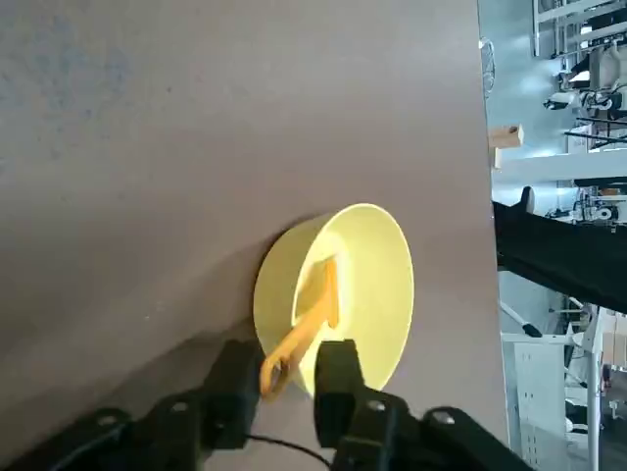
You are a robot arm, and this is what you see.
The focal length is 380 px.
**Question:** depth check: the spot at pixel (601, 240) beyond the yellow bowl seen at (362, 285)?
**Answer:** yes

